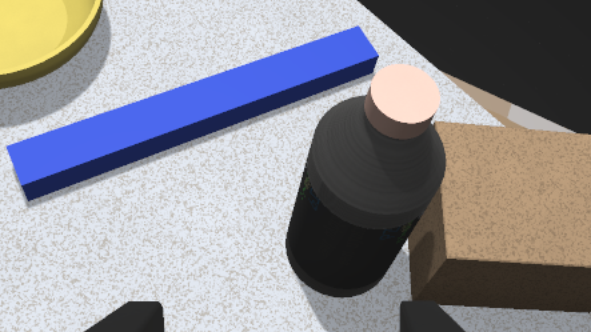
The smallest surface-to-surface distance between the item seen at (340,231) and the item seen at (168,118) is 7.0 centimetres.
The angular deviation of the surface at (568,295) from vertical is 0 deg.
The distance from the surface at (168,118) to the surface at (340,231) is 15.1 centimetres.
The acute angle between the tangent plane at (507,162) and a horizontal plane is 0 deg.
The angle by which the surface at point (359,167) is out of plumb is 31 deg.
